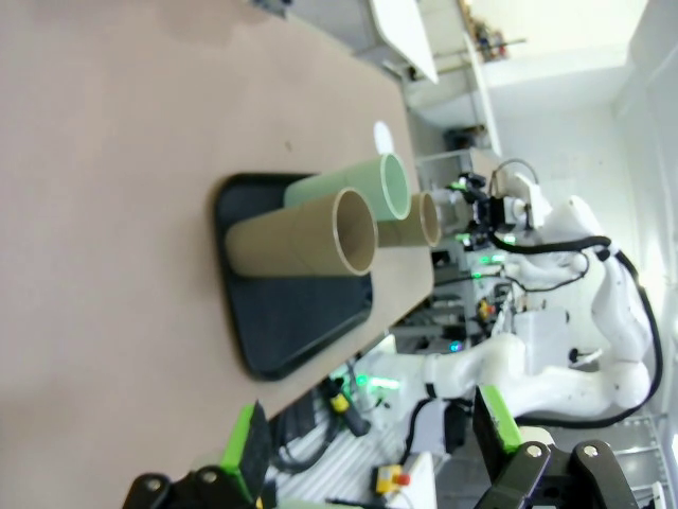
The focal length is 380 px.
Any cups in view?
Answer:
yes
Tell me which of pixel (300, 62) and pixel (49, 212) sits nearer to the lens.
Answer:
pixel (49, 212)
